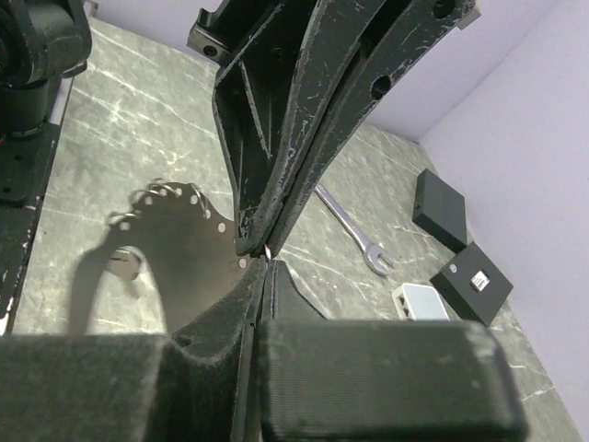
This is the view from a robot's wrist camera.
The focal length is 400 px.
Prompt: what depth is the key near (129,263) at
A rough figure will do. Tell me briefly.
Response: The z-distance from the camera to the key near (129,263) is 37 centimetres.

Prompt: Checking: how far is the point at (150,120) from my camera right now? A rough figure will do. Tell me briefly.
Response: The distance from the camera to the point at (150,120) is 50 centimetres.

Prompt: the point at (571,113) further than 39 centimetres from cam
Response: yes

